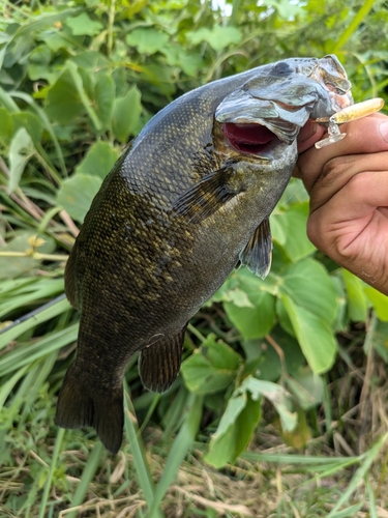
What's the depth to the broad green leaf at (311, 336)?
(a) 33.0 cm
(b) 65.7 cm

(b) 65.7 cm

